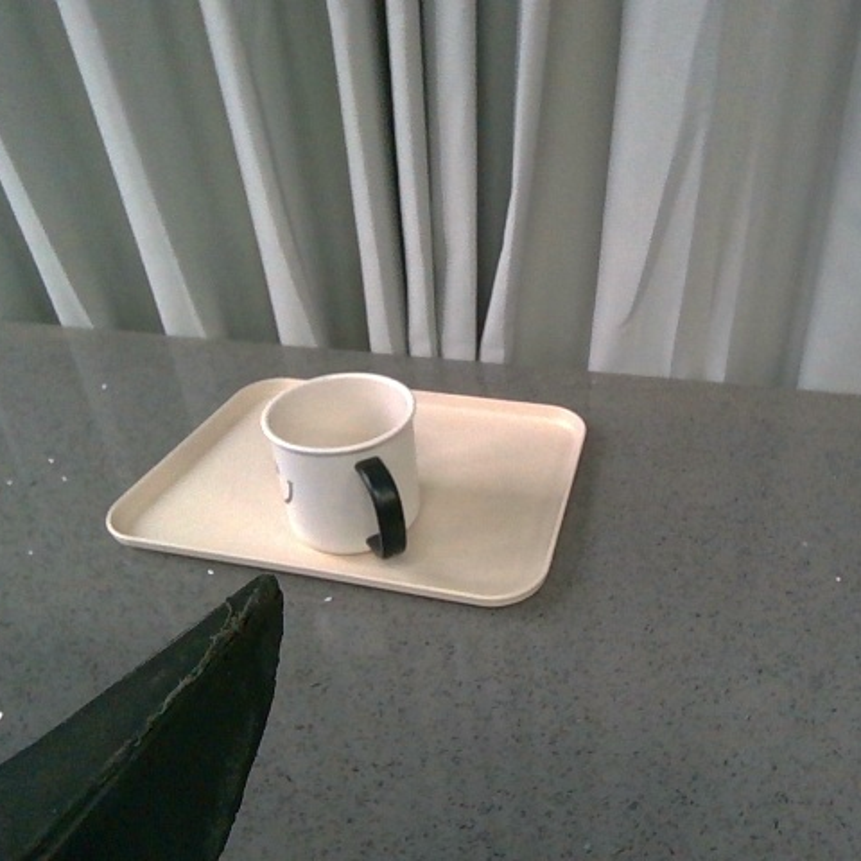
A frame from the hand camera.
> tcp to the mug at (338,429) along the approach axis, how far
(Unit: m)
0.354 meters.
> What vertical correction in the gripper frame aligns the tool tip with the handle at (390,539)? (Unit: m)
Down: 0.193 meters.
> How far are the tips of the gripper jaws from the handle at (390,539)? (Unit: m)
0.336 meters.
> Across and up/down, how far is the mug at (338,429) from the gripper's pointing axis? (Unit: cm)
Left: 13.5 centimeters, then down: 17.2 centimeters.
